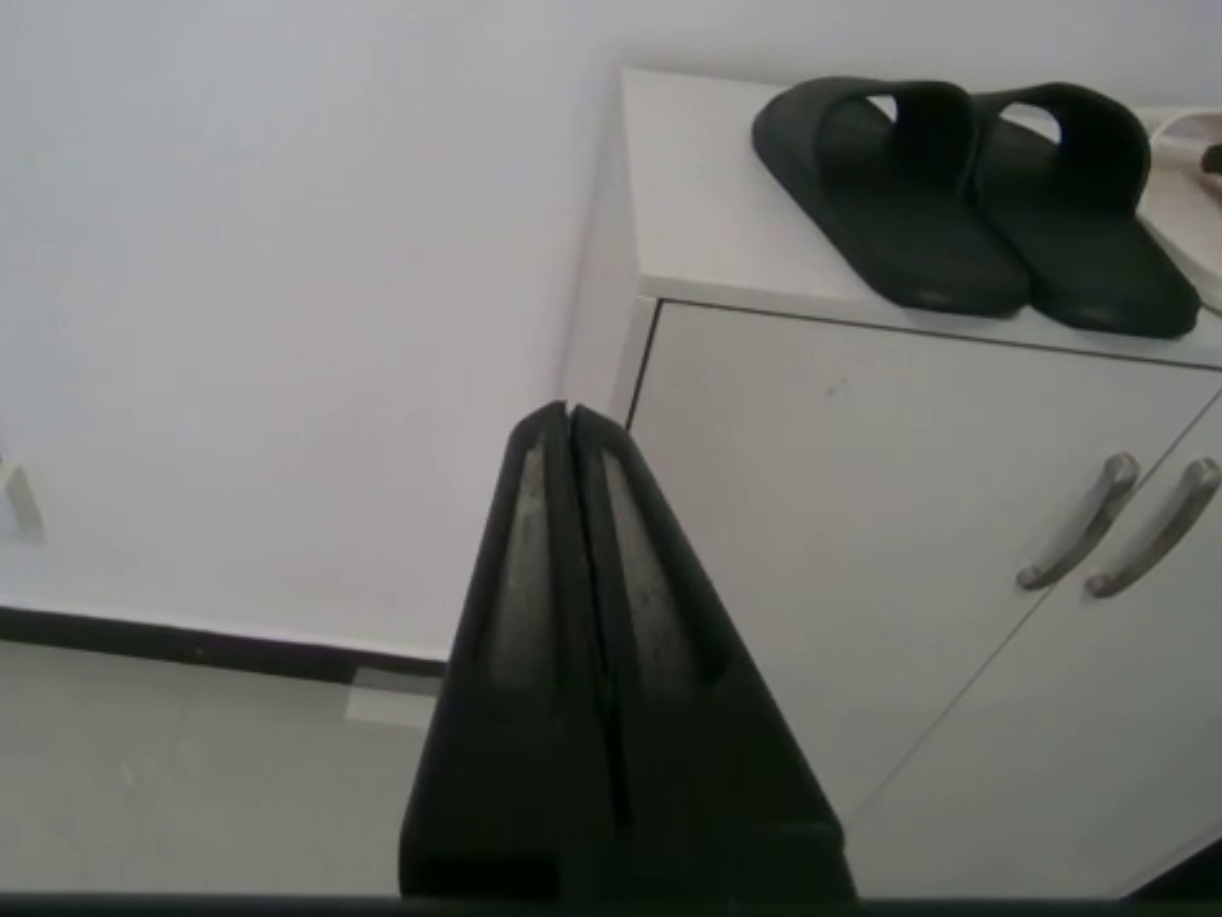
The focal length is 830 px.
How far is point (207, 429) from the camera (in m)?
0.773
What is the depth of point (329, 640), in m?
0.983
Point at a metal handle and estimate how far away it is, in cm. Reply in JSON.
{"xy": [1202, 475], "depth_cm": 37.3}
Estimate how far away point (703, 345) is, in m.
0.341
